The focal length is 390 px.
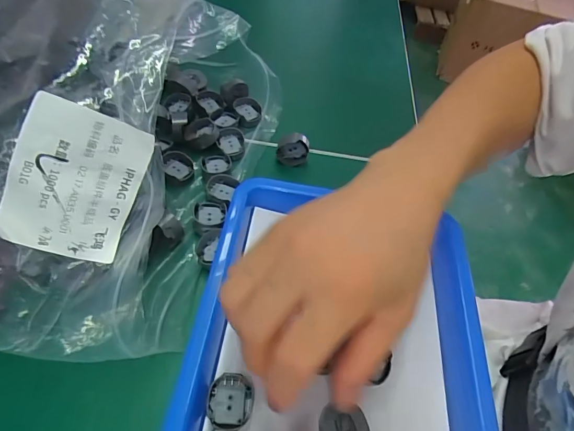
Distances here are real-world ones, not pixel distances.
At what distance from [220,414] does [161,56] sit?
199mm

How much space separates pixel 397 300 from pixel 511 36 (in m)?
2.134

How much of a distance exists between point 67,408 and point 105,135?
6.24 inches

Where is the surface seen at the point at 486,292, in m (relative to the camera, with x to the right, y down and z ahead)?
(0.579, 0.223, 1.129)

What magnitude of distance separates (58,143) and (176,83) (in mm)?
185

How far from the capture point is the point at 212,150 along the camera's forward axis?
33.8 centimetres

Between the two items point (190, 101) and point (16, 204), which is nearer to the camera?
point (16, 204)

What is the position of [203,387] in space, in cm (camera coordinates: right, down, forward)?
(-4.8, 10.0, 22.5)

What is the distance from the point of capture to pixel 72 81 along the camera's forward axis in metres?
0.200

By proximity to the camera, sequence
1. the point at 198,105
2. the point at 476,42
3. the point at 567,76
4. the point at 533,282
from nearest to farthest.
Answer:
the point at 567,76 < the point at 198,105 < the point at 533,282 < the point at 476,42

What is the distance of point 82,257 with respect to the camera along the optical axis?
0.712ft

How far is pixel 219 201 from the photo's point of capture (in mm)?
301

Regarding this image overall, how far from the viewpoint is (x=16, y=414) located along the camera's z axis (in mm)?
218

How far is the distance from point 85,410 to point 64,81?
0.606 ft

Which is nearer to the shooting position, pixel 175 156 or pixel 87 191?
pixel 87 191

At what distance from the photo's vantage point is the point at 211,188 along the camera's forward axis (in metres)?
0.314

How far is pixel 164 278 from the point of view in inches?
10.61

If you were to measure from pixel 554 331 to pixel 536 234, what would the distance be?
1.129m

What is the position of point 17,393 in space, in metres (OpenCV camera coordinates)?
(-0.153, 0.101, 0.222)

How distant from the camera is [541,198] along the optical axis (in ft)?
4.116

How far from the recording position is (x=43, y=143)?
0.194 m

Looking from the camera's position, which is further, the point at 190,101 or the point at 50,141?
the point at 190,101

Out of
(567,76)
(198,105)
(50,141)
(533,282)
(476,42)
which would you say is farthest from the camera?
(476,42)
